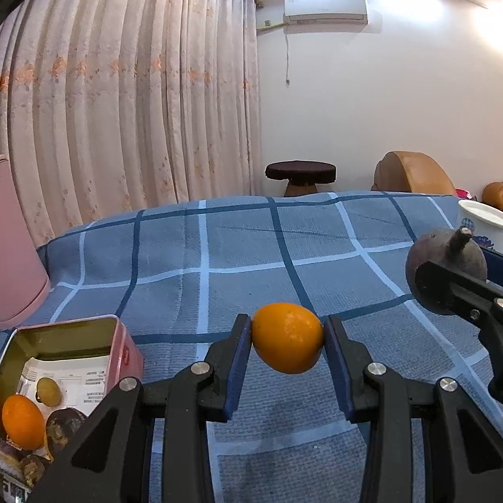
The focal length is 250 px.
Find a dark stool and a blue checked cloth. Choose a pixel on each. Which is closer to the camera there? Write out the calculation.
Dark stool: pixel (304, 176), depth ≈ 195.0 cm
Blue checked cloth: pixel (177, 270), depth ≈ 29.0 cm
Compare the depths: 29.0 < 195.0
Closer to the camera: blue checked cloth
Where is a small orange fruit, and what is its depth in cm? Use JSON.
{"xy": [286, 331], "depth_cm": 10.9}
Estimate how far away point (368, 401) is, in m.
0.067
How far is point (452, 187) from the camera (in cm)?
106.0
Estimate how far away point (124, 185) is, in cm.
98.0
